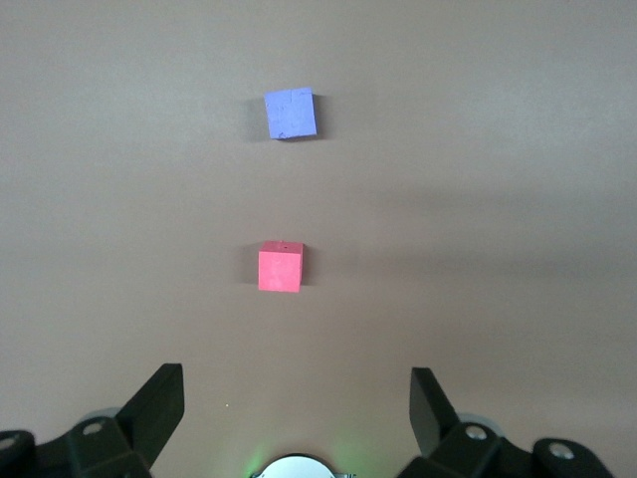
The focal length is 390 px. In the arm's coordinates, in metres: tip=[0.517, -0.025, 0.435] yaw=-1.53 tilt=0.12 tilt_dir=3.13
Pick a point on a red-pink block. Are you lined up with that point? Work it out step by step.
Red-pink block: at (280, 258)
Spot straight below the gripper: (316, 224)
Offset right in the image ≈ -0.052 m
Offset up in the image ≈ -0.039 m
Image right, in the arm's axes = (cos(yaw), sin(yaw)) = (cos(-1.53), sin(-1.53)) = (0.041, -0.999)
Image up, in the arm's axes = (-sin(yaw), cos(yaw)) = (0.999, 0.041)
Move = offset right × image right + offset up × image up = -0.052 × (0.041, -0.999) + (-0.039) × (0.999, 0.041) = (-0.041, 0.050) m
New position = tip + move = (0.517, -0.025) + (-0.041, 0.050) = (0.476, 0.025) m
Length of the move = √((-0.041)² + 0.050²) = 0.065 m
Lined up (within 0.02 m)? 0.065 ≥ 0.02, so no
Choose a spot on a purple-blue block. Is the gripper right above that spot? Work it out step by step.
Purple-blue block: at (291, 107)
Spot straight below the gripper: (316, 224)
Offset right in the image ≈ -0.029 m
Offset up in the image ≈ 0.165 m
Image right, in the arm's axes = (cos(yaw), sin(yaw)) = (cos(-1.53), sin(-1.53)) = (0.041, -0.999)
Image up, in the arm's axes = (-sin(yaw), cos(yaw)) = (0.999, 0.041)
Move = offset right × image right + offset up × image up = -0.029 × (0.041, -0.999) + 0.165 × (0.999, 0.041) = (0.164, 0.036) m
New position = tip + move = (0.517, -0.025) + (0.164, 0.036) = (0.681, 0.011) m
Length of the move = √(0.164² + 0.036²) = 0.168 m
Lined up (within 0.02 m)? 0.168 ≥ 0.02, so no
